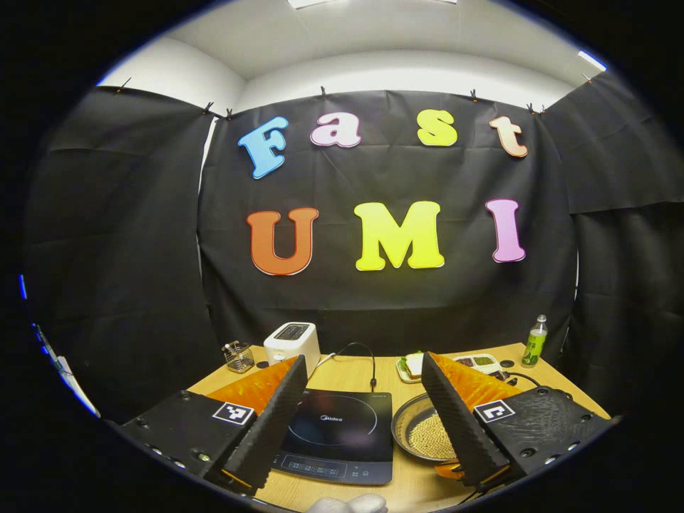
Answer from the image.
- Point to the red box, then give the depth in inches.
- I'd need a view that shows the red box, and this one doesn't.
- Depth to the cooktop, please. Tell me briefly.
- The cooktop sits about 13.3 inches away.
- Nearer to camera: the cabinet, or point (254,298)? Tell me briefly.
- I don't see the cabinet anywhere in the frame.
